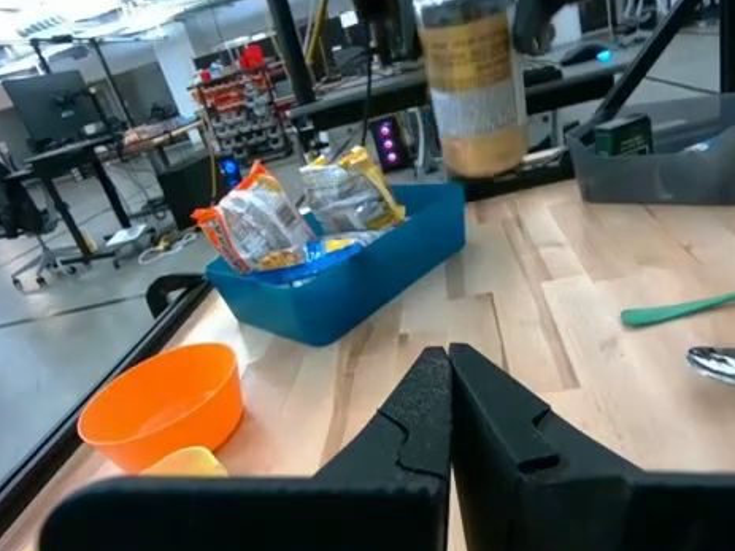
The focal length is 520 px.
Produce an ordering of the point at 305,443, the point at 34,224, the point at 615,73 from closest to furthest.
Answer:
the point at 305,443 < the point at 615,73 < the point at 34,224

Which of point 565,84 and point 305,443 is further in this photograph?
point 565,84

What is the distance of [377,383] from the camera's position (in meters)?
0.402

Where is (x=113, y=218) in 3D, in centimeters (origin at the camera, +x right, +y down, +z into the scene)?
(-230.9, -52.2, 481.4)

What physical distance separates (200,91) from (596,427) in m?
4.920

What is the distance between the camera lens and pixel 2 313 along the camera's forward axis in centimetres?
399.7

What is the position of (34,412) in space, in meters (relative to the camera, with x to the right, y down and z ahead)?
(-1.549, 0.637, 2.466)

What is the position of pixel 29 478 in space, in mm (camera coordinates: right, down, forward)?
(-257, 155, 403)

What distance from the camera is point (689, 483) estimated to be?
0.110ft

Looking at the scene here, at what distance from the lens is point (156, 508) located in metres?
0.036

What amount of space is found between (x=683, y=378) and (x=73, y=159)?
4259mm

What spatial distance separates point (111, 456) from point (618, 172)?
21.37 inches

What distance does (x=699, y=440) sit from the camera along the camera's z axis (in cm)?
26.5

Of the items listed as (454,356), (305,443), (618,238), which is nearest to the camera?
(454,356)

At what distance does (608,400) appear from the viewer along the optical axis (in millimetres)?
311

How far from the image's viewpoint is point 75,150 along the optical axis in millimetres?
3763

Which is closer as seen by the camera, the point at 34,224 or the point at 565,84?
the point at 565,84

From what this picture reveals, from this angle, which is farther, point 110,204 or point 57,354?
point 110,204

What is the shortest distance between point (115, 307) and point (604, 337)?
3.607 m

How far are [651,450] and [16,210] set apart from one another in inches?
171.14

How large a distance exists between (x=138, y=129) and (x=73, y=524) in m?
5.050

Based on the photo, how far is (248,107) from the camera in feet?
15.435

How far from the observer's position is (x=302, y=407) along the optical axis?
40.2 centimetres
